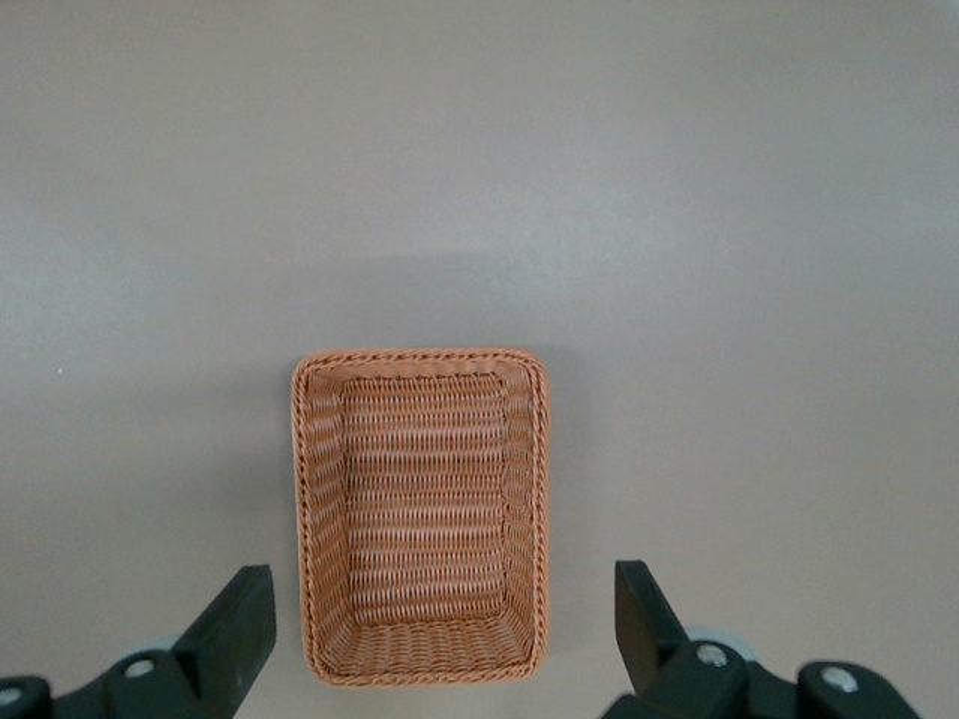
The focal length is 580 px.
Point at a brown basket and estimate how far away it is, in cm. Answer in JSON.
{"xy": [421, 448], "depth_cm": 61.7}
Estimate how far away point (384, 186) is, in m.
0.59
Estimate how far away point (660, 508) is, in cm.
63.5
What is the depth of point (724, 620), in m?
0.65
